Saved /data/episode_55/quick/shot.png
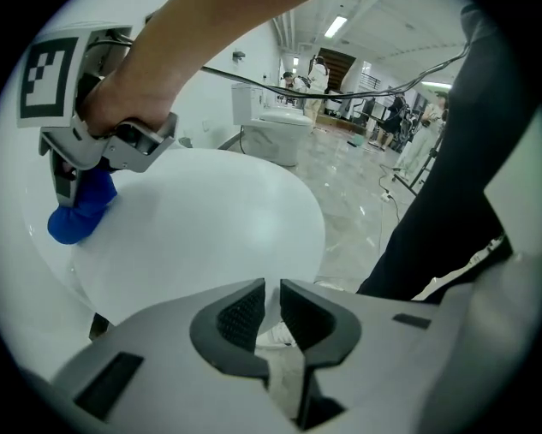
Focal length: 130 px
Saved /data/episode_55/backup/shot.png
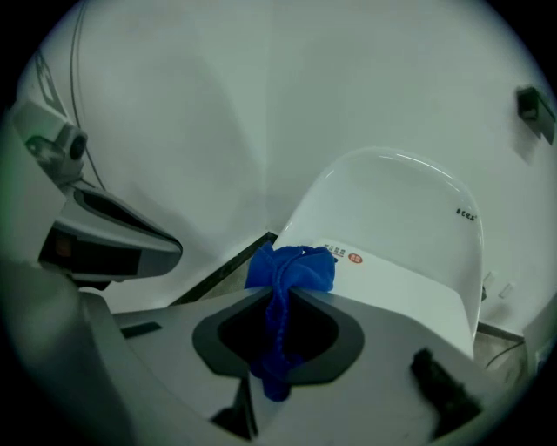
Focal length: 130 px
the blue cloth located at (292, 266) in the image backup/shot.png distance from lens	11 cm
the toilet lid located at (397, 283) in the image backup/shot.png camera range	14 cm
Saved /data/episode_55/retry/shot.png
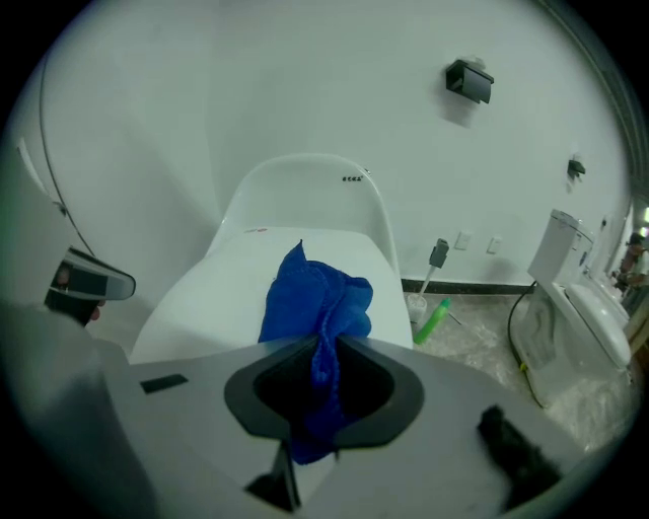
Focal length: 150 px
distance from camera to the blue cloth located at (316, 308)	11 cm
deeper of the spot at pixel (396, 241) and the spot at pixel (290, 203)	the spot at pixel (396, 241)
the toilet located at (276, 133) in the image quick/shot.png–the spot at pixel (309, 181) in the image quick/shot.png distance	49 cm
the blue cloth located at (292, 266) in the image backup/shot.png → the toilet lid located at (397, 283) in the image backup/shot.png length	16 cm
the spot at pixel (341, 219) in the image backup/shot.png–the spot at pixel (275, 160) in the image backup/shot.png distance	51 cm
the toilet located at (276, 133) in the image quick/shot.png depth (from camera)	96 cm
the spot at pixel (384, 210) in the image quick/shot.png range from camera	89 cm
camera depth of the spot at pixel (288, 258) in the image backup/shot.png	12 cm
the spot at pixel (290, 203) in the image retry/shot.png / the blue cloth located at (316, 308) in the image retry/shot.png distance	32 cm
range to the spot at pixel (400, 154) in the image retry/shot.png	50 cm
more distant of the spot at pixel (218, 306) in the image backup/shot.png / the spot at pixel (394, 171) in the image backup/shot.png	the spot at pixel (394, 171) in the image backup/shot.png
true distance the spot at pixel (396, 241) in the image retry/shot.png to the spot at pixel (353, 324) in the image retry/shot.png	67 cm
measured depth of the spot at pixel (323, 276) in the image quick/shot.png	54 cm
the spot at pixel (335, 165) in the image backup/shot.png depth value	21 cm
